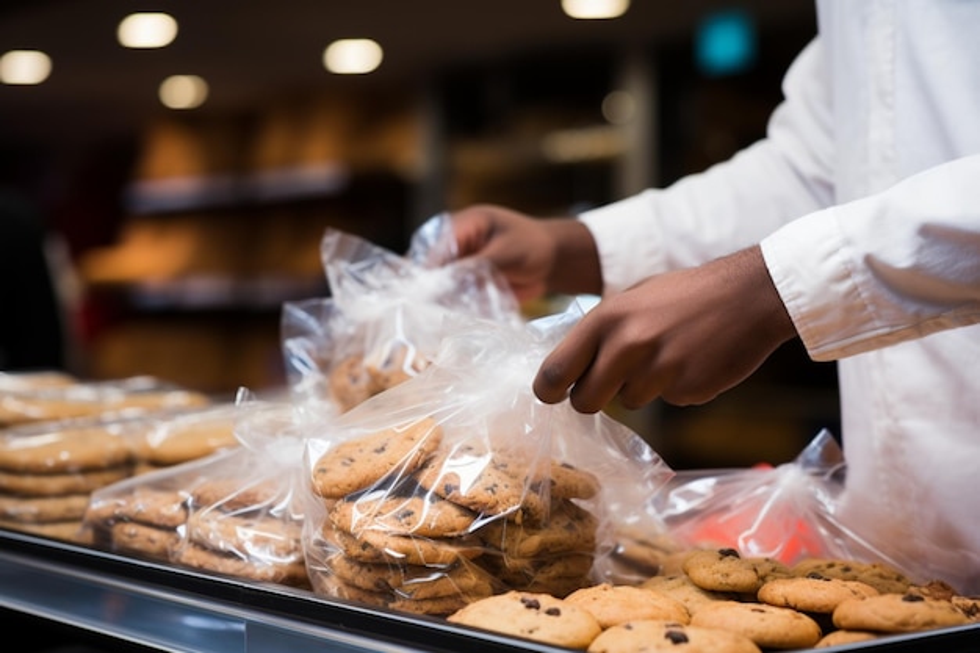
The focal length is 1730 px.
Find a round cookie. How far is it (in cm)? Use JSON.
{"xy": [412, 578], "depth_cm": 90.6}
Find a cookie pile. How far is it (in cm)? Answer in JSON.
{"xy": [445, 522], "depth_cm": 90.4}
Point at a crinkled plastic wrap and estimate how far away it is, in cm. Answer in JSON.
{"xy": [470, 479], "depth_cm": 92.2}
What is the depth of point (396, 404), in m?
0.990
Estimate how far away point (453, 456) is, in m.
0.940
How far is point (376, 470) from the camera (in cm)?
93.2
